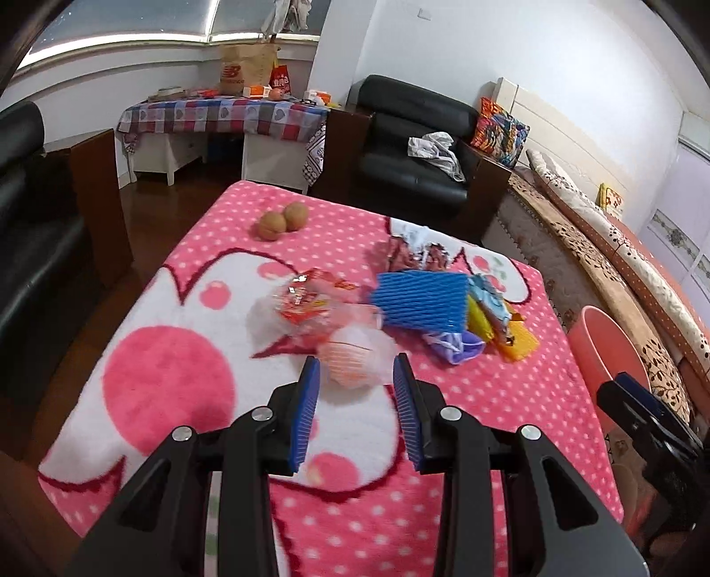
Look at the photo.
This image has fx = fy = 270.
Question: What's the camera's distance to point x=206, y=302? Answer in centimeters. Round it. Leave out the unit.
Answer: 22

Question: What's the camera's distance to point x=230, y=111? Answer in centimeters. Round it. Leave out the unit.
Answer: 100

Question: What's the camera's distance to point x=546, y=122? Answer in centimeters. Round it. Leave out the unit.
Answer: 128

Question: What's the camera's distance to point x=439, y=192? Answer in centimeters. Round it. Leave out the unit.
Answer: 118

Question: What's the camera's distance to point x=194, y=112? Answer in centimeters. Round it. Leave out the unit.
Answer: 98

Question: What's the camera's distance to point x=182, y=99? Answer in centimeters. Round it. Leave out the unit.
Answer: 98

